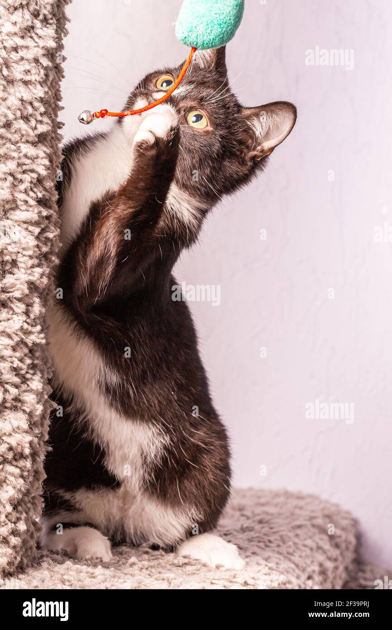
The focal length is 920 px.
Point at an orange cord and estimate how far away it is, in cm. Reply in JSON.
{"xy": [155, 102], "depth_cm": 54.9}
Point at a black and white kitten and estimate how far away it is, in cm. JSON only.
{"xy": [139, 320], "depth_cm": 59.4}
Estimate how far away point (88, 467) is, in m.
0.593
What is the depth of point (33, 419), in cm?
49.2
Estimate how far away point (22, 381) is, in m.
0.491
